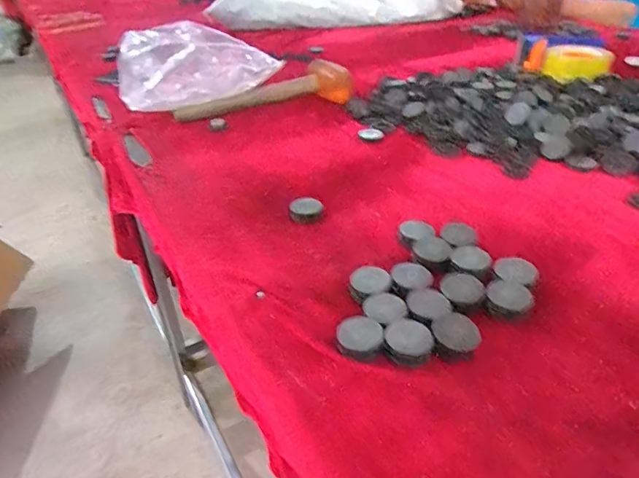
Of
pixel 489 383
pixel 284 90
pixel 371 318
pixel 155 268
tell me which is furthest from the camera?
pixel 155 268

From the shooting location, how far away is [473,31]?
1223mm

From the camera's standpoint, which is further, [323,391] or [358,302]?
[358,302]

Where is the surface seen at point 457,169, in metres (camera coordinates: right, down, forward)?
(0.171, -0.087, 0.596)

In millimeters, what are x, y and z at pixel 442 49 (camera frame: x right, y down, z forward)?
(309, -477, 1206)

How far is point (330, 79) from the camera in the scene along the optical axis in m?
0.822

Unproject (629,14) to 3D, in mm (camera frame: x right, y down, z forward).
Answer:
(834, -602, 1290)

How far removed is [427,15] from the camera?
134.6 centimetres

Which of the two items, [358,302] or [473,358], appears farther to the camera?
[358,302]

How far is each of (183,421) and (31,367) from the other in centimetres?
56.2

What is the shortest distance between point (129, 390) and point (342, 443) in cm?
109.4

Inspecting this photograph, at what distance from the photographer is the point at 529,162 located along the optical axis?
595 millimetres

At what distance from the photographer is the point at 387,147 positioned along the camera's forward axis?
2.151 feet

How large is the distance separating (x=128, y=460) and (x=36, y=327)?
0.615 meters

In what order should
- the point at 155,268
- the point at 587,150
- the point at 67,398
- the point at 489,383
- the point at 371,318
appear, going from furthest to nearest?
1. the point at 67,398
2. the point at 155,268
3. the point at 587,150
4. the point at 371,318
5. the point at 489,383

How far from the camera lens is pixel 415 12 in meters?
1.342

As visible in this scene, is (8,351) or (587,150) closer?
(587,150)

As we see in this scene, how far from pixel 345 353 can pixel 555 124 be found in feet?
1.609

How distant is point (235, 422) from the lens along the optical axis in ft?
3.870

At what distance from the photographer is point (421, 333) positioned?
346 mm

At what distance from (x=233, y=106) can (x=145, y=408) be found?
0.829 m

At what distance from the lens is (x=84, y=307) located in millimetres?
1550

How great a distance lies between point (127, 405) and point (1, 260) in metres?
0.561
